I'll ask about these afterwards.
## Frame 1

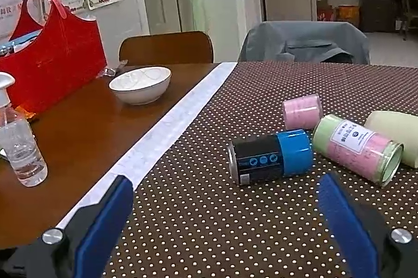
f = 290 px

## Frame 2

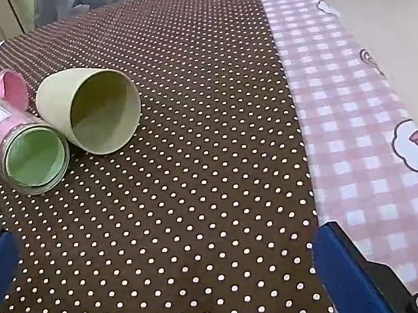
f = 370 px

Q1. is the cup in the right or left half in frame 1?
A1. right

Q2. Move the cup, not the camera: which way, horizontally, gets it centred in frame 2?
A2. right

